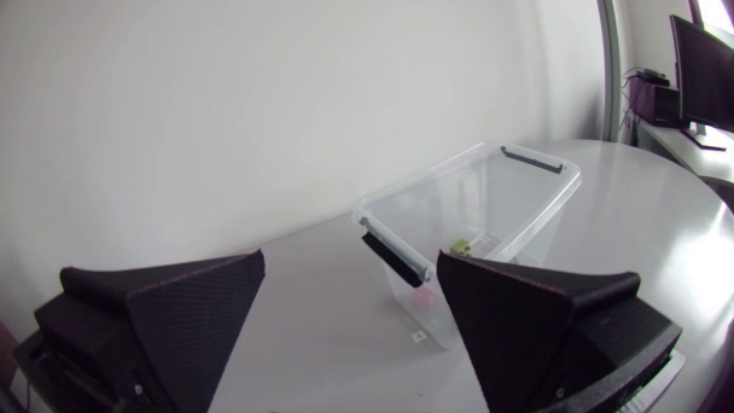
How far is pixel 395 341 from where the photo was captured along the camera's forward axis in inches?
13.84

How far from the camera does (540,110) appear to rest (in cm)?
80.0

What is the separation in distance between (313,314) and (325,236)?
21.8cm

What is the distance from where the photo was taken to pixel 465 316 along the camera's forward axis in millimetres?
84

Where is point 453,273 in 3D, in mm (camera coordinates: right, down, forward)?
(31, 24, 94)

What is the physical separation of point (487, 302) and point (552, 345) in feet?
0.094

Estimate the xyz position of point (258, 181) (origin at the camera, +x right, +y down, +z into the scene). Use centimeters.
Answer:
(-23.9, -5.3, 57.1)

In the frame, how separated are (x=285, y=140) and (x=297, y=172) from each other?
3.05 inches

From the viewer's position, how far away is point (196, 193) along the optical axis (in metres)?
0.526

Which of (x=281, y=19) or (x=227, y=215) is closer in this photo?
(x=281, y=19)

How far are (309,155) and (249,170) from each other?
5.47 inches

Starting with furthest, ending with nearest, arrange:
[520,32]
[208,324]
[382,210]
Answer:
[520,32], [382,210], [208,324]

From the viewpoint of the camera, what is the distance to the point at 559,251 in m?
0.403

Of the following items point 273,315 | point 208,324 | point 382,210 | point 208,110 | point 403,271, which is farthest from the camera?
point 208,110

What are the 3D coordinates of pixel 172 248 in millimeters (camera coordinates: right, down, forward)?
(-481, 113, 551)

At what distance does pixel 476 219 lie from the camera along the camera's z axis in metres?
0.474

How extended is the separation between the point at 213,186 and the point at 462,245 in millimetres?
529

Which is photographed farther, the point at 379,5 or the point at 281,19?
the point at 379,5

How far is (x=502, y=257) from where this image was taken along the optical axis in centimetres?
22.1

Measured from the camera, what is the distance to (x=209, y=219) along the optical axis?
56.2cm

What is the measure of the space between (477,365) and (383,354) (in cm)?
30.3

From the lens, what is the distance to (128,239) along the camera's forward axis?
0.492 meters

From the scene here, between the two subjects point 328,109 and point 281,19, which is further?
point 328,109
